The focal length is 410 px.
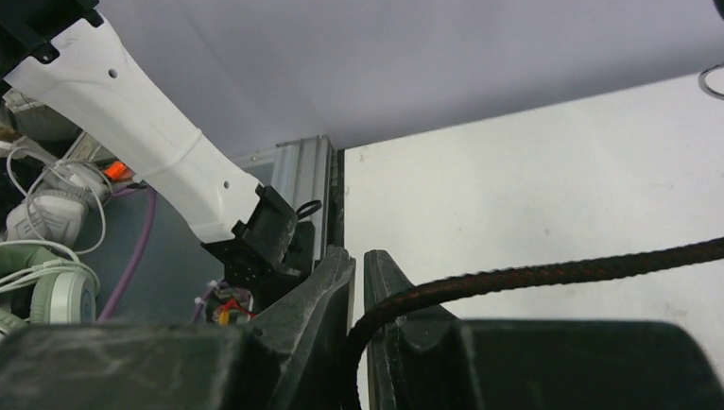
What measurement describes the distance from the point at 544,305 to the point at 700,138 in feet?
1.024

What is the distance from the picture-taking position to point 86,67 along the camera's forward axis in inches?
11.15

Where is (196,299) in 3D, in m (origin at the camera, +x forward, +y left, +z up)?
(0.518, 0.209, -0.120)

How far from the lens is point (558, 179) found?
517 mm

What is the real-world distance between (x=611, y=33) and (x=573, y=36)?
0.174 ft

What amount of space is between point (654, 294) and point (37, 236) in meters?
0.783

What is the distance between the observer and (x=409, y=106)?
0.654 m

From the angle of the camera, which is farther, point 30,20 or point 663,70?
point 663,70

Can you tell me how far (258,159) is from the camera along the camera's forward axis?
27.65 inches

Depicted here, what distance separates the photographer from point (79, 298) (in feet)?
1.595

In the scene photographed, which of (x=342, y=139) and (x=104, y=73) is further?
(x=342, y=139)

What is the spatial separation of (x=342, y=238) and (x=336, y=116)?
8.97 inches

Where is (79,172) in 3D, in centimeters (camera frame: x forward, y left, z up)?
(66.0, 45.5, 5.3)

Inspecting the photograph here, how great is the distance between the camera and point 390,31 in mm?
567

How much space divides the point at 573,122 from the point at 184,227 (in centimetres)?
59.6

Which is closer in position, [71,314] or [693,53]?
[71,314]

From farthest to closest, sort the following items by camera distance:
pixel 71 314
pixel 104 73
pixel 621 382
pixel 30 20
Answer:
pixel 71 314
pixel 104 73
pixel 30 20
pixel 621 382

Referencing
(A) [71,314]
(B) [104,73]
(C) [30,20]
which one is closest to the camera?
(C) [30,20]

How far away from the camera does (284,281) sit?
0.429 meters

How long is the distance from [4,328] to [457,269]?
484mm

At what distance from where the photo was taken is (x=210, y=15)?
0.551m

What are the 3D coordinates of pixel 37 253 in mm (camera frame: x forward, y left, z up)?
(556, 443, -66)

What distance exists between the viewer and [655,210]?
45.2 cm
